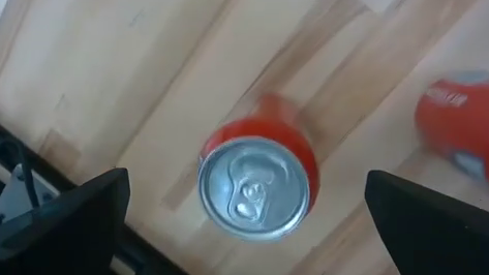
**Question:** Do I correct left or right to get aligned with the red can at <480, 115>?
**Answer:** Right for the red can at <480, 115>.

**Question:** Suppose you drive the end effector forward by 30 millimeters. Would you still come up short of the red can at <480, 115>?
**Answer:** yes

